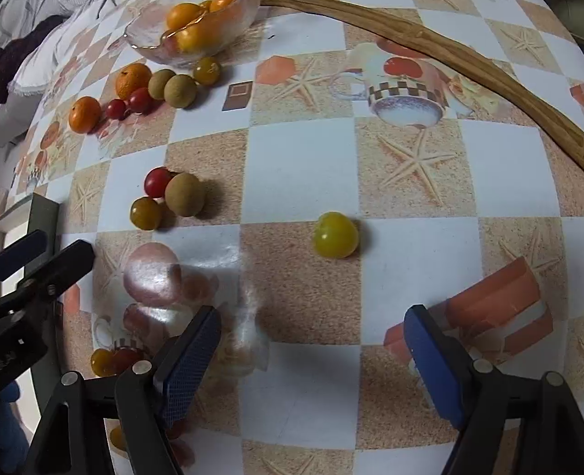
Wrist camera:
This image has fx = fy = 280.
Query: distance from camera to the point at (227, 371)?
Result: about 14.2 centimeters
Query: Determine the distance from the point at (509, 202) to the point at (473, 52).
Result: about 11.3 centimeters
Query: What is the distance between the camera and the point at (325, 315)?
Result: about 13.6 centimeters
